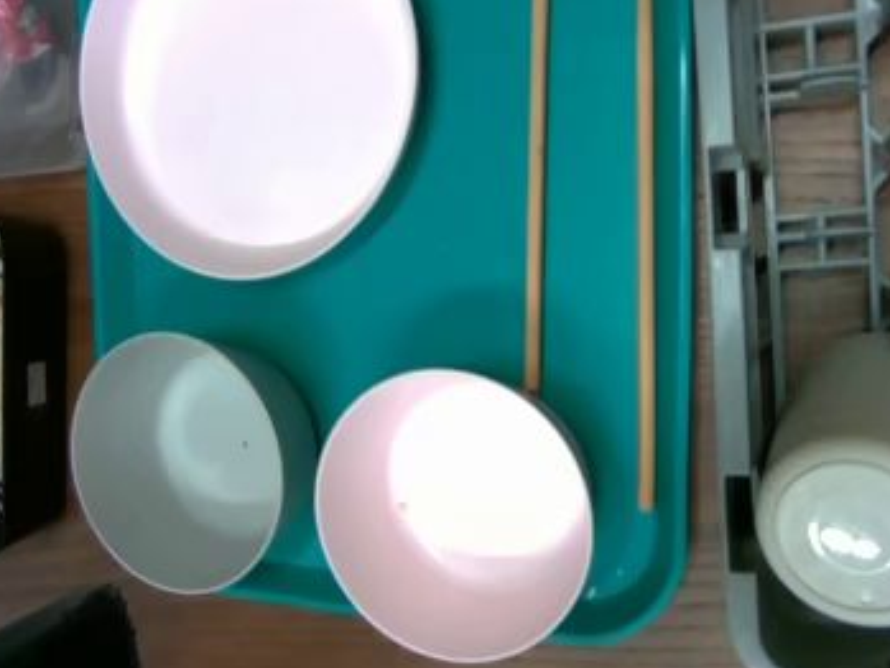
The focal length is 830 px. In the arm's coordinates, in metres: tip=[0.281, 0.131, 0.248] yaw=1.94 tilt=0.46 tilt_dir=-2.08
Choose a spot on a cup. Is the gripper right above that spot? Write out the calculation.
Cup: pixel (883, 483)
Spot straight below the gripper: (719, 362)
Offset right in the image ≈ 0.052 m
Offset up in the image ≈ -0.017 m
Image right, in the arm's axes = (cos(yaw), sin(yaw)) = (cos(1.94), sin(1.94)) = (-0.361, 0.933)
Image up, in the arm's axes = (-sin(yaw), cos(yaw)) = (-0.933, -0.361)
Move = offset right · image right + offset up · image up = 0.052 · (-0.361, 0.933) + (-0.017) · (-0.933, -0.361) = (-0.003, 0.055) m
Target = tip + move = (0.281, 0.131) + (-0.003, 0.055) = (0.278, 0.186) m
Length of the move = √((-0.003)² + 0.055²) = 0.055 m
Lined up (within 0.02 m)? 0.055 ≥ 0.02, so no
